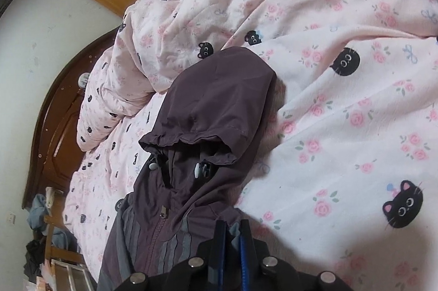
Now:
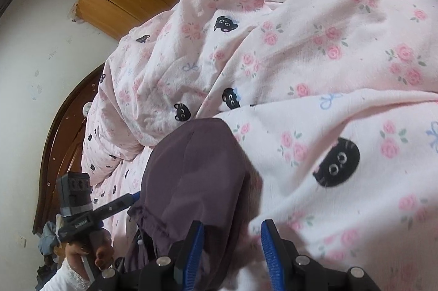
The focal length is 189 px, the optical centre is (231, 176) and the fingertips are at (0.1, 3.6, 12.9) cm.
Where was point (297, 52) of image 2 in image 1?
[311, 5]
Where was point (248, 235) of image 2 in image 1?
[277, 122]
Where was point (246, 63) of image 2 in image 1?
[270, 11]
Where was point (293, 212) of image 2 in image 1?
[317, 96]
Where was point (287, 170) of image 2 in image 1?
[308, 71]
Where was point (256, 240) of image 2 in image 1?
[283, 128]
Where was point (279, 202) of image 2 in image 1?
[305, 90]
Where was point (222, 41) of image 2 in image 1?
out of view
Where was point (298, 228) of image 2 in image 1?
[320, 113]
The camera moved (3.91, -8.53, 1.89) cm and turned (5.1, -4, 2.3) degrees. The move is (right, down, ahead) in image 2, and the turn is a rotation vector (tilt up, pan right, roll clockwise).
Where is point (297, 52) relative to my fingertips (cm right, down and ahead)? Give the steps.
Same point in image 1: (311, 5)
Lens distortion: too large to triangulate
Depth ~ 11.9 cm
Right of the camera ~ 5.2 cm
Down from the camera ~ -9.8 cm
Offset = (right, down, depth) - fingertips = (5.2, -9.8, 11.9) - (0.1, 3.6, 12.9) = (5.1, -13.4, -1.0) cm
Between the fingers? no
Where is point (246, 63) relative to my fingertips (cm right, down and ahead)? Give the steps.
Same point in image 1: (270, 11)
Lens distortion: too large to triangulate
Depth ~ 16.3 cm
Right of the camera ~ 1.5 cm
Down from the camera ~ -11.2 cm
Offset = (right, down, depth) - fingertips = (1.5, -11.2, 16.3) - (0.1, 3.6, 12.9) = (1.4, -14.8, 3.4) cm
Between the fingers? no
